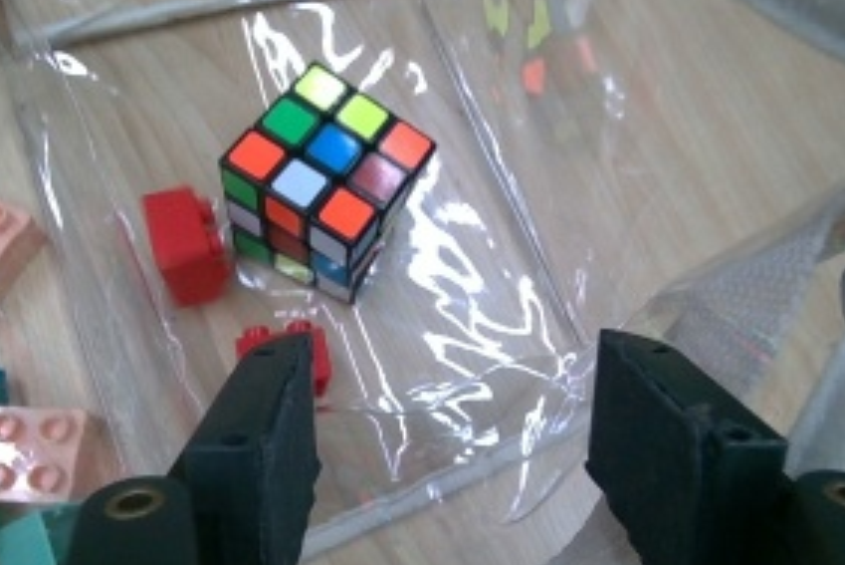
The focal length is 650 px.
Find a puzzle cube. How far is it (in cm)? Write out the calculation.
Pixel: (329, 156)
Edges: (269, 262), (362, 94)
Size in the image = √((362 − 269)² + (262 − 94)²) = 192 px
Real size ≈ 7.3 cm
Depth = focal length × real size ÷ size in the image = 650 × 7.3 ÷ 192 = 24.7 cm
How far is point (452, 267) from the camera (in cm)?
28.6
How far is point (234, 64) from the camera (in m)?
0.29
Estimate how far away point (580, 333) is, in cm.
29.0
